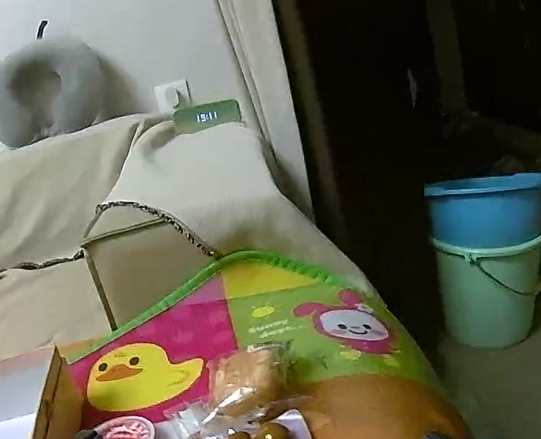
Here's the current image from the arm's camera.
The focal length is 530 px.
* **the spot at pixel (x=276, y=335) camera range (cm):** 53
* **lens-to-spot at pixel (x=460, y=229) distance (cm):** 121
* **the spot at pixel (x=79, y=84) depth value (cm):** 124
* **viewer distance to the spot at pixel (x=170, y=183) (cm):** 71
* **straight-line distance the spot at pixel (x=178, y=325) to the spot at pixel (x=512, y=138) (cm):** 291
